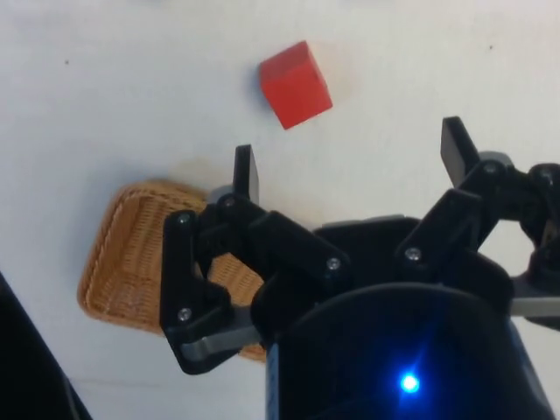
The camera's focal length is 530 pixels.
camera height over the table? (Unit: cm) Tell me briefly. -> The camera is at 48.4 cm.
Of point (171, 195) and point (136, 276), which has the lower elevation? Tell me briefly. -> Point (136, 276) is lower.
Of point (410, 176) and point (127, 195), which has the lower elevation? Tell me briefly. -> Point (410, 176) is lower.
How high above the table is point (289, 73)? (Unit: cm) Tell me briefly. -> It's 5.1 cm up.
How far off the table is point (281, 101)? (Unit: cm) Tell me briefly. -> It's 5.1 cm up.
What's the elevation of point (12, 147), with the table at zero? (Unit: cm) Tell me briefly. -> It's 0.0 cm up.
